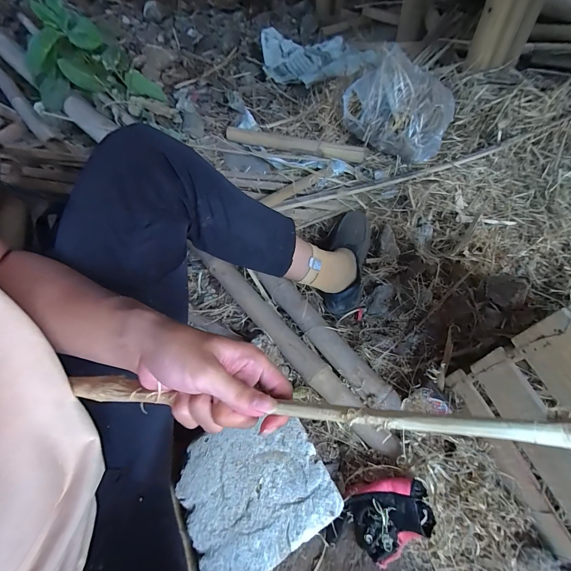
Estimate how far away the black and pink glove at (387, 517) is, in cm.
45.1
